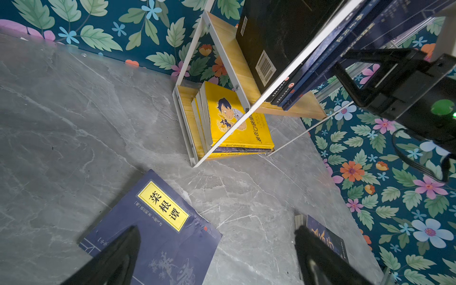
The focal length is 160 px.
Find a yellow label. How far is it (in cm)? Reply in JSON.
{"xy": [152, 196], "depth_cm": 27.5}
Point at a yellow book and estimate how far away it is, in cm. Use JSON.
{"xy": [252, 135], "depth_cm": 41.2}
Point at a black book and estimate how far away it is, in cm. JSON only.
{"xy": [279, 25], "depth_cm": 20.3}
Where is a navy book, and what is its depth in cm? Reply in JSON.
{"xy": [179, 238], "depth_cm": 27.5}
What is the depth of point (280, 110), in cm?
26.5
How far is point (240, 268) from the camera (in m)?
0.319
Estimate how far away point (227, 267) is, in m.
0.306
